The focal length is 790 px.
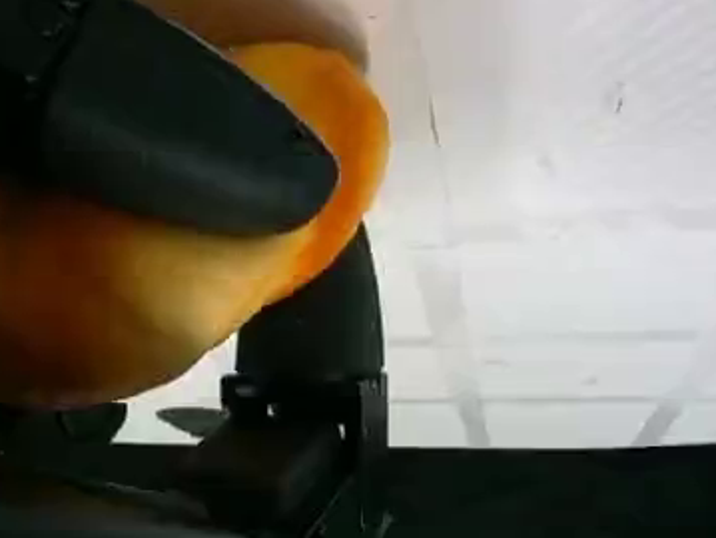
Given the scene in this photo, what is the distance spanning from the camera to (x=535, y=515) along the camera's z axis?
0.680 m

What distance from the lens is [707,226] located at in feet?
0.625

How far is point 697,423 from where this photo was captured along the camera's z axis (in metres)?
0.381

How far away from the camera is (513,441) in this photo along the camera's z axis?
0.444 metres

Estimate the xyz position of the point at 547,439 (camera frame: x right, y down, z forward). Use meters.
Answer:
(0.102, 0.094, 0.434)

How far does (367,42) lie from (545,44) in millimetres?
28

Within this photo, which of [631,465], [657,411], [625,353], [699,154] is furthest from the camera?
[631,465]

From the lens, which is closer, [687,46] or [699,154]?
[687,46]

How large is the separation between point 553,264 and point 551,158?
2.16 inches

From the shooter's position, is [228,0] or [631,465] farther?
[631,465]

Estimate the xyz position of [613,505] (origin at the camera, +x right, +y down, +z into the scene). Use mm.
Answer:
(217, 204, 682)

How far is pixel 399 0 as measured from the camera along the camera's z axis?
12.2 cm

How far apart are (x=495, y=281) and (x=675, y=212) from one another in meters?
0.055

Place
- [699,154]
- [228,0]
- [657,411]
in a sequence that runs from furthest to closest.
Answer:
[657,411]
[699,154]
[228,0]

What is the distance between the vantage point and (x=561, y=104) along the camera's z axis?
14.7cm

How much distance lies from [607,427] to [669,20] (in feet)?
1.006

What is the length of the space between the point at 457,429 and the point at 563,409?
0.067 meters

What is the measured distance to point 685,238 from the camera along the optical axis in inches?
7.77

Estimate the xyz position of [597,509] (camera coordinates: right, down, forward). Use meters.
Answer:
(0.204, 0.207, 0.682)

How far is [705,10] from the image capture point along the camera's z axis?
0.124 metres

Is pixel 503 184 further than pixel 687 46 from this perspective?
Yes

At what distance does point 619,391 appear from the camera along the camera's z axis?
333mm

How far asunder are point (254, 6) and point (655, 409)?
29.7 centimetres
